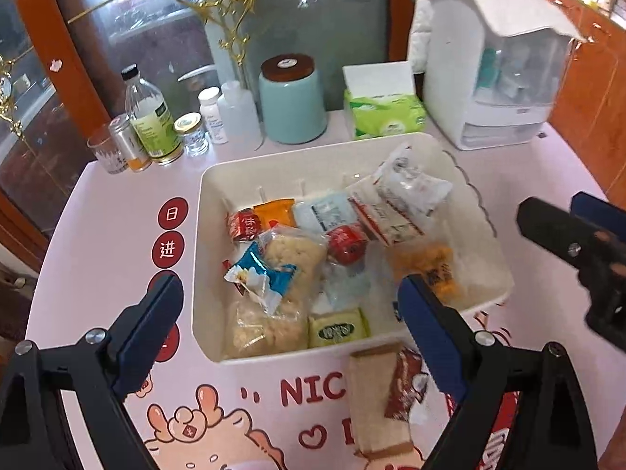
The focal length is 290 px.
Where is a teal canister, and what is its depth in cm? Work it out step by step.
Position in the image: (295, 116)
Endpoints: (261, 103), (322, 93)
Apparent size = √((322 − 261)² + (103 − 93)²) = 62 px
Real size ≈ 10.2 cm
Distance = focal length × real size / apparent size = 290 × 10.2 / 62 = 47.7 cm
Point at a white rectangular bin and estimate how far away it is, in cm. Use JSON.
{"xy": [303, 173], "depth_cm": 38.9}
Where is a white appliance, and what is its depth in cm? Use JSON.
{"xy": [499, 48], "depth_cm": 30.4}
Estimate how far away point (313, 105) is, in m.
0.455
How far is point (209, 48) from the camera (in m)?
0.462
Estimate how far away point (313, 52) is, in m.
0.498
